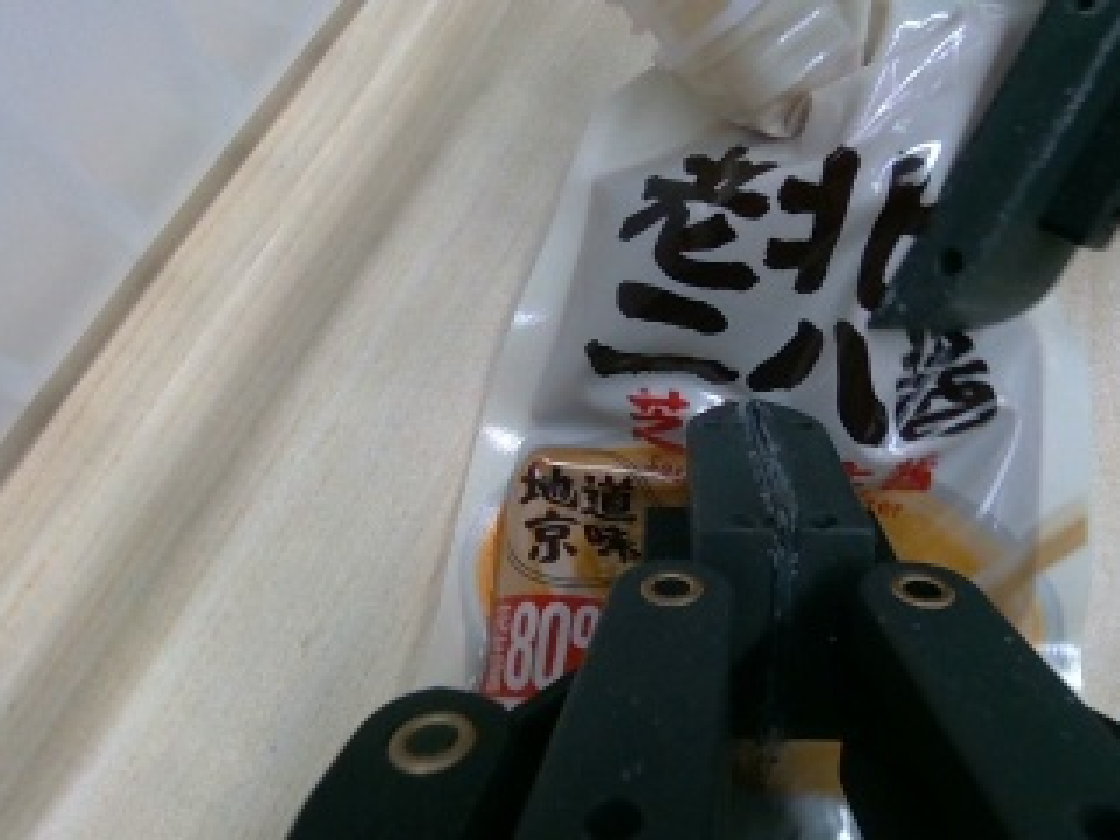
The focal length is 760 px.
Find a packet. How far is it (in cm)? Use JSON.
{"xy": [726, 246], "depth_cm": 9.1}
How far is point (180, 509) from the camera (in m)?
0.11
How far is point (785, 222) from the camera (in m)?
0.09
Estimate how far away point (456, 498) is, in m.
0.11
